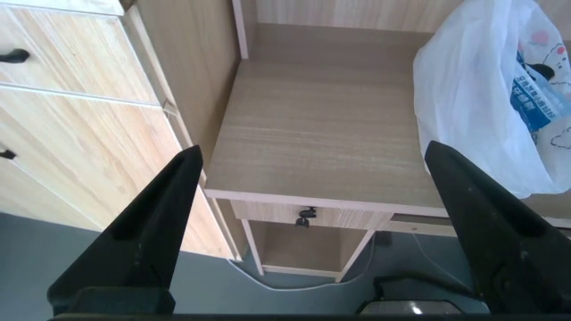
* **Distance (the blue-and-red packet located at column 535, row 98, the white plastic shopping bag located at column 468, row 89):** 7.6cm
* **nearest to cam (the blue-and-red packet located at column 535, row 98|point column 385, row 158):** the blue-and-red packet located at column 535, row 98
* **the white plastic shopping bag located at column 468, row 89 depth (from camera):** 39.5cm
* **deeper of point column 84, row 19 and point column 96, row 175:** point column 96, row 175
* **distance from point column 484, row 111 to point column 385, row 158:** 15.1cm
* **measured depth of point column 484, row 111:** 37.0cm
* **depth at point column 354, row 14:** 65.9cm
* **point column 538, row 258 vs point column 168, row 121 closest:** point column 538, row 258
